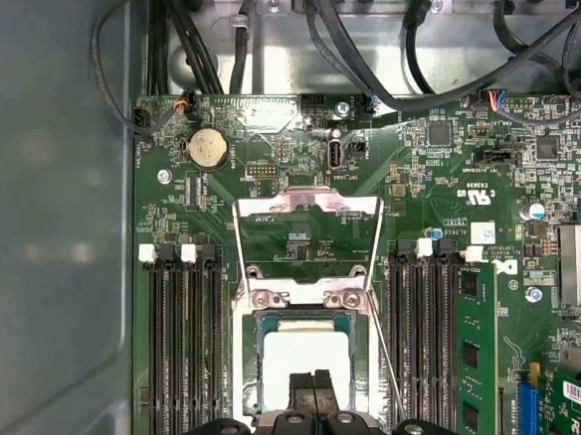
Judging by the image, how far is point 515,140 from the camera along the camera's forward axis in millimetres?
212

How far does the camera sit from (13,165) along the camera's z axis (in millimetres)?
120

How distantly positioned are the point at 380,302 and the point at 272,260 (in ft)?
0.20

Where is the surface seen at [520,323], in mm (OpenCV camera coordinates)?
(121, 56, 206)

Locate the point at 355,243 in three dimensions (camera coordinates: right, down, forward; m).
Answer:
(0.034, 0.014, 0.208)

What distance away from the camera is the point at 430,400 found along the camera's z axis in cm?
20.0

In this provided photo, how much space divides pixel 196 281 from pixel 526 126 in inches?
7.63

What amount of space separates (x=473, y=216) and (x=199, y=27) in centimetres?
18.8

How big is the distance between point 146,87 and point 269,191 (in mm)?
93

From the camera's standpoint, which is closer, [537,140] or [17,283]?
[17,283]

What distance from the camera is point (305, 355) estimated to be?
195 mm

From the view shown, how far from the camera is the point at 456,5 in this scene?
0.23m

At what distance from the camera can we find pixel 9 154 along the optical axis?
0.12 meters

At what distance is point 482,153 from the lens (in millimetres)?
211

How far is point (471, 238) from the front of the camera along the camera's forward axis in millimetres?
208

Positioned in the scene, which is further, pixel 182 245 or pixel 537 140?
pixel 537 140

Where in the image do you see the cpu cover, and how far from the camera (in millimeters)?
(307,198), 205 millimeters
